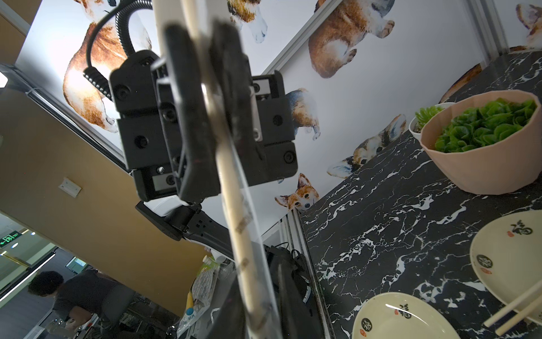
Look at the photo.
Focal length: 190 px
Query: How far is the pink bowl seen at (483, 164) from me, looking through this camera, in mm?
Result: 286 mm
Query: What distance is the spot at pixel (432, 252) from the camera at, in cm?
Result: 33.9 cm
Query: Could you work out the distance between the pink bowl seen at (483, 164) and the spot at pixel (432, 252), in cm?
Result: 15.7 cm
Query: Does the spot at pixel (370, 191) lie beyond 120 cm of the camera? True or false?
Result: False
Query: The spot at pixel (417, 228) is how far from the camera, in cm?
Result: 38.1 cm
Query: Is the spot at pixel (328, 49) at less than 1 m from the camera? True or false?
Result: True
